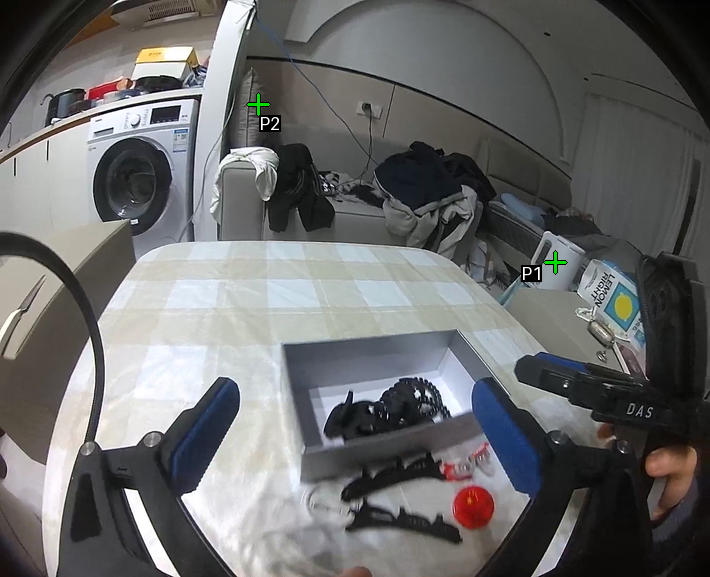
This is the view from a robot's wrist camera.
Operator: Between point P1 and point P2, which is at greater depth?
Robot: point P2
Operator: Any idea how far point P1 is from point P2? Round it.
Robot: about 147 centimeters
